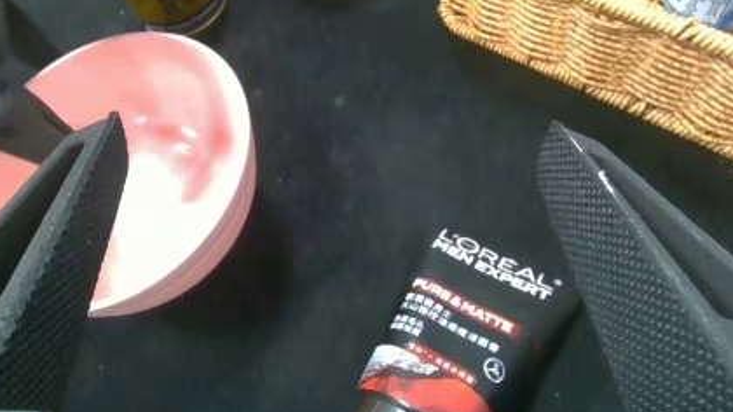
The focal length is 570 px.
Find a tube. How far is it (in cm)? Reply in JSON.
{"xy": [486, 309], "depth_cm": 24.2}
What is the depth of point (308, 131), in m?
0.34
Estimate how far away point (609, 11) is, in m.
0.25
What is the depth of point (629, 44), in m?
0.26
